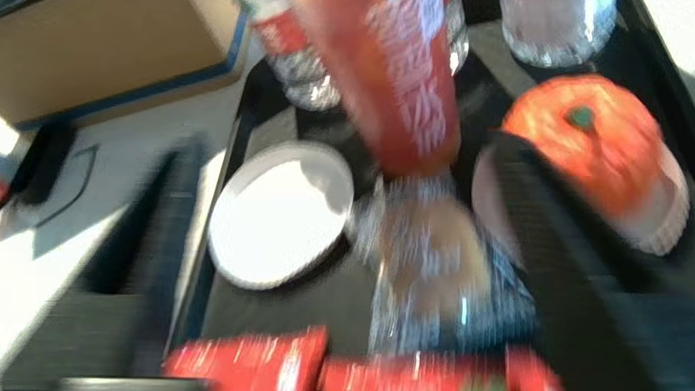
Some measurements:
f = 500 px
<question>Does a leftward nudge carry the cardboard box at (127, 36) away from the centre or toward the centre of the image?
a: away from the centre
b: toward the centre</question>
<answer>a</answer>
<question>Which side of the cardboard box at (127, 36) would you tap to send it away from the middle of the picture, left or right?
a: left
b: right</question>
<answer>b</answer>
